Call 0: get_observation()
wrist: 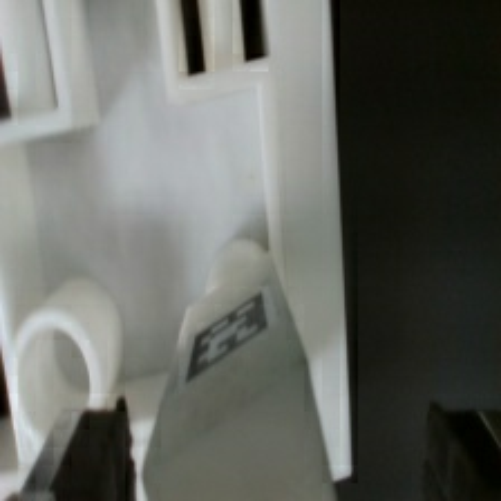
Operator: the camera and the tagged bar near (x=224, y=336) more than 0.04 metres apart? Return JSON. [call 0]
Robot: {"value": true}
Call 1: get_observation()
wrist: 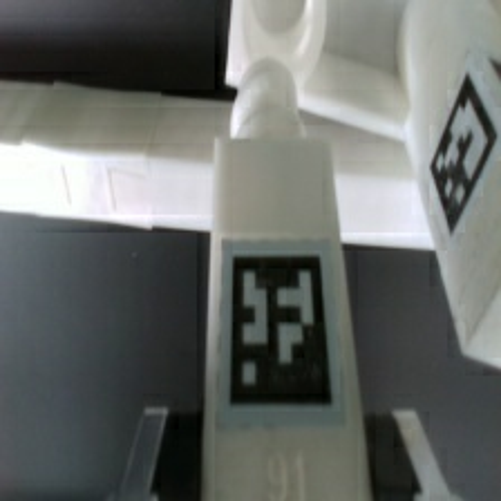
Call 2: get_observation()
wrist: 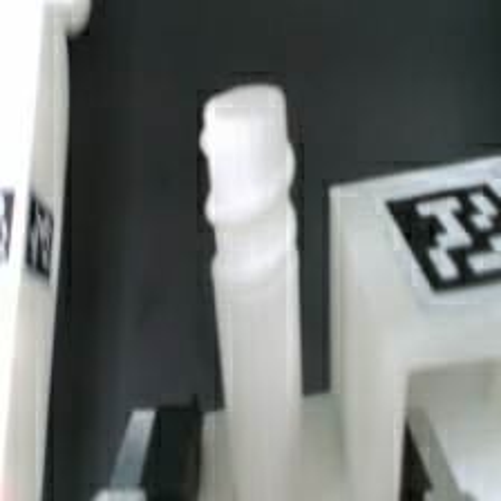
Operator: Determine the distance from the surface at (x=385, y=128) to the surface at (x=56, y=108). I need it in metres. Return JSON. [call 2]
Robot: {"value_m": 0.176}
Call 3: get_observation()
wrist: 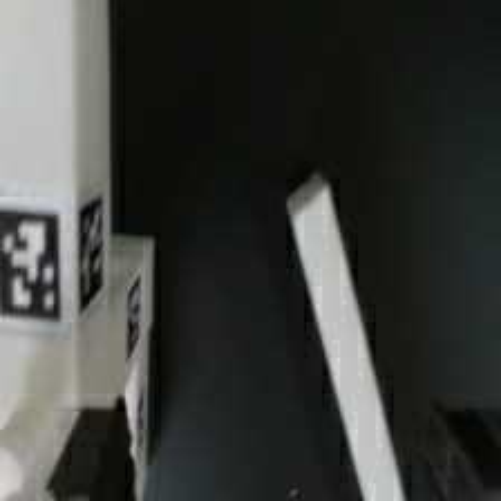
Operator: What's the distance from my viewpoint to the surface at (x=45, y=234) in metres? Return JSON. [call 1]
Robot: {"value_m": 0.201}
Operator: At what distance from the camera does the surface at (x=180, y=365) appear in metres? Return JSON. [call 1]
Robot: {"value_m": 0.239}
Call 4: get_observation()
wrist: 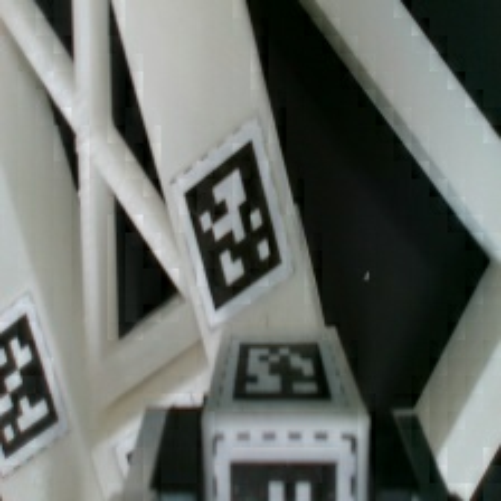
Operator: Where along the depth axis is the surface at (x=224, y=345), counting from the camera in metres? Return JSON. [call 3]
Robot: {"value_m": 0.224}
